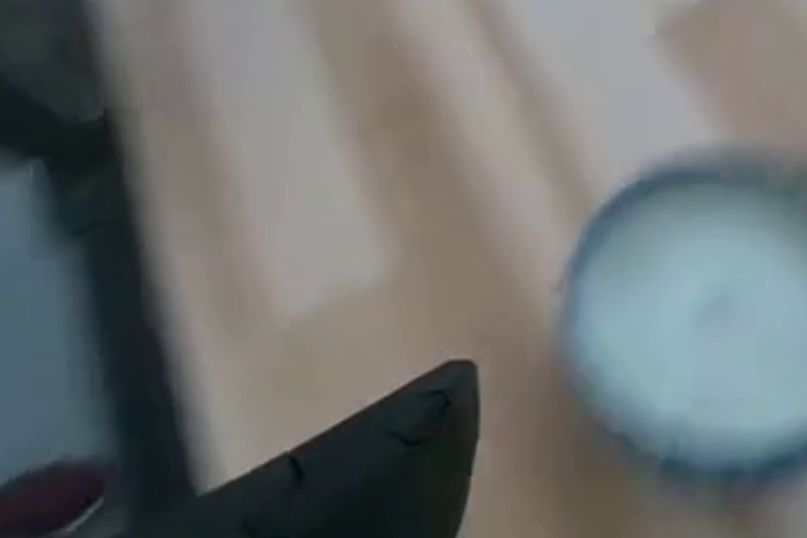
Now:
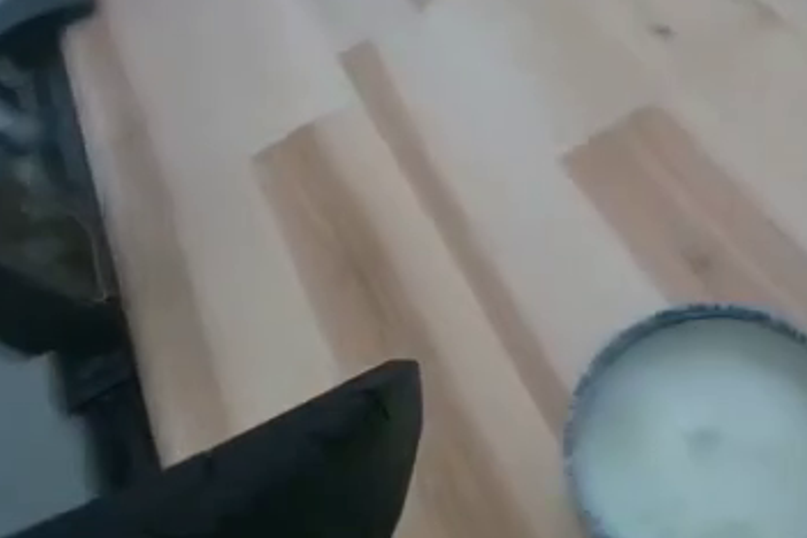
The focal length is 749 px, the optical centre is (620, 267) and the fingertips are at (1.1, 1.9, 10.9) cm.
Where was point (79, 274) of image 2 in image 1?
[73, 75]
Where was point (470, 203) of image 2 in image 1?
[540, 53]
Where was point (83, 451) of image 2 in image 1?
[78, 286]
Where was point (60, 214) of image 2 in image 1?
[47, 1]
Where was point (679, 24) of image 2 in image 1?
out of view
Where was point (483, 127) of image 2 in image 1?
out of view
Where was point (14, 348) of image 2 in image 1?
[3, 148]
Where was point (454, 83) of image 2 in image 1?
out of view
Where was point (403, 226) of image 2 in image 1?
[459, 68]
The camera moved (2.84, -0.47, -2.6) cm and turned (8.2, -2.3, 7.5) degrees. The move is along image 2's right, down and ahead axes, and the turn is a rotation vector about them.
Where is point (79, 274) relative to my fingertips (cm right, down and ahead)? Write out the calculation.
Same point in image 1: (73, 75)
Lens distortion: small
Corrected for the turn = (73, 75) rotated by (-8.2, 2.3, -7.5) degrees = (115, 256)
Parallax in x = 115 - 79 = 36 px
Pixels from centre = 115 - 620 = -505 px
Depth = (focal length * move right - pixels from centre * move ahead) / parallax = (749 * 2.84 - (-505) * (-2.6)) / 36 = (2127.16 - 1313) / 36 = 814.16 / 36 = 22.6 cm
Right of the camera ~ -16.6 cm
Down from the camera ~ 0.2 cm
From the fingertips = (right, down, depth) - fingertips = (-16.6, 0.2, 22.6) - (1.1, 1.9, 10.9) = (-17.7, -1.7, 11.7) cm
Would closing now pinch that exact spot? no
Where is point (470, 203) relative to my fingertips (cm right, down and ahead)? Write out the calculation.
Same point in image 1: (540, 53)
Lens distortion: small
Corrected for the turn = (540, 53) rotated by (-8.2, 2.3, -7.5) degrees = (553, 175)
Parallax in x = 553 - 470 = 83 px
Pixels from centre = 553 - 620 = -67 px
Depth = (focal length * move right - pixels from centre * move ahead) / parallax = (749 * 2.84 - (-67) * (-2.6)) / 83 = (2127.16 - 174.2) / 83 = 1952.96 / 83 = 23.5 cm
Right of the camera = (x - centre x) * depth / focal length = (470 - 620) * 23.5 / 749 = -4.7 cm
Down from the camera = (y - centre y) * depth / focal length = (203 - 267) * 23.5 / 749 = -2.0 cm
From the fingertips = (right, down, depth) - fingertips = (-4.7, -2.0, 23.5) - (1.1, 1.9, 10.9) = (-5.8, -3.9, 12.6) cm
Would closing now pinch that exact spot? no
